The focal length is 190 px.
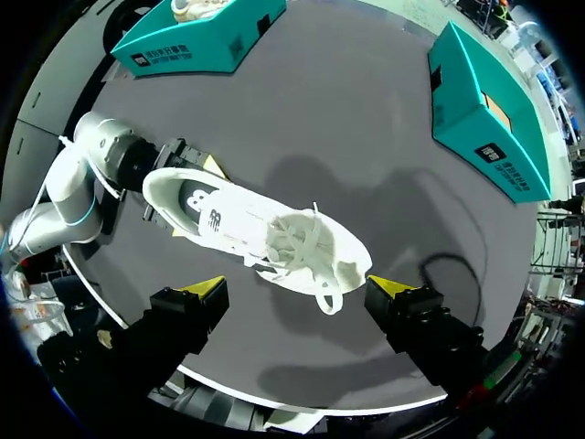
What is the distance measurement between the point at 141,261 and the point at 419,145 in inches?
22.10

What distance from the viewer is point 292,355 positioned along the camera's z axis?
265mm

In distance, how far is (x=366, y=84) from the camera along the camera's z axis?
0.286 m

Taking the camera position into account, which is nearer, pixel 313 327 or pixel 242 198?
pixel 242 198

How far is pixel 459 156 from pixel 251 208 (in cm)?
39.0

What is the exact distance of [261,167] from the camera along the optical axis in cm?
28.2

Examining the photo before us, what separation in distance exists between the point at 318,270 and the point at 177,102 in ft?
1.313

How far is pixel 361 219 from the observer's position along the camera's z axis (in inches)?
10.77

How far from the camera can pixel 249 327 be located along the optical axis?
270mm

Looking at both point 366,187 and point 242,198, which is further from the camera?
point 366,187

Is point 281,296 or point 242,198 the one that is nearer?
point 242,198

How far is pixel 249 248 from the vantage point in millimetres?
185

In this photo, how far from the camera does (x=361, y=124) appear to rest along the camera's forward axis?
0.281 m

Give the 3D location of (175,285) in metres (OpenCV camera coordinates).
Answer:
(-0.216, 0.134, 0.277)

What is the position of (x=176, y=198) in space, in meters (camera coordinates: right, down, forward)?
(-0.164, -0.017, 0.229)

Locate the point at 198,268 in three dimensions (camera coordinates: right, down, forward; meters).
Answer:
(-0.159, 0.094, 0.277)

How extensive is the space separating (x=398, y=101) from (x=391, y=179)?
0.517 feet

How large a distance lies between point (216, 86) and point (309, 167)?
248 millimetres

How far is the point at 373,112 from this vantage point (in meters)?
0.282

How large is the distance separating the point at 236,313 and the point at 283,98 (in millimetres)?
363

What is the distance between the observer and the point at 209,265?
277mm
